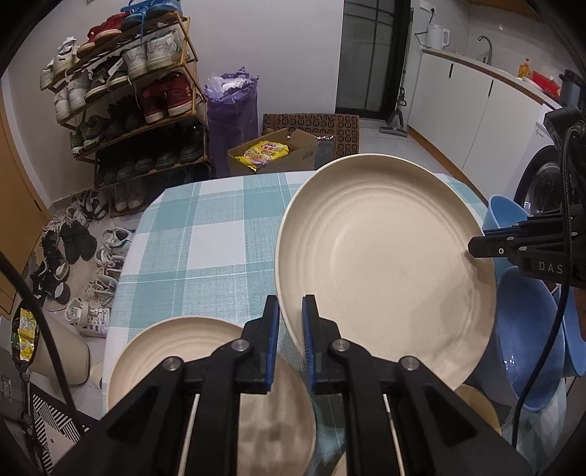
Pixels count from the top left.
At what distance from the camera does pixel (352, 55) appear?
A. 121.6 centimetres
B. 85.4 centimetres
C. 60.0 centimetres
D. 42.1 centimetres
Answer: A.
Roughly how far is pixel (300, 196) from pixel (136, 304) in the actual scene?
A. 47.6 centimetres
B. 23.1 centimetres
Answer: B.
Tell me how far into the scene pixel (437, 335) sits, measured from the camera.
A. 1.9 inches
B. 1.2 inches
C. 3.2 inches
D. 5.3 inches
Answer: D.
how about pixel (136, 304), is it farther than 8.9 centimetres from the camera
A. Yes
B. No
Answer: A.
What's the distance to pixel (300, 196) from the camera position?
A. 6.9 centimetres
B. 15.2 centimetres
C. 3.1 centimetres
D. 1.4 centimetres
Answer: B.
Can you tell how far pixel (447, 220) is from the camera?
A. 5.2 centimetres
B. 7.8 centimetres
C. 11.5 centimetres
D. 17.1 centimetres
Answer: D.
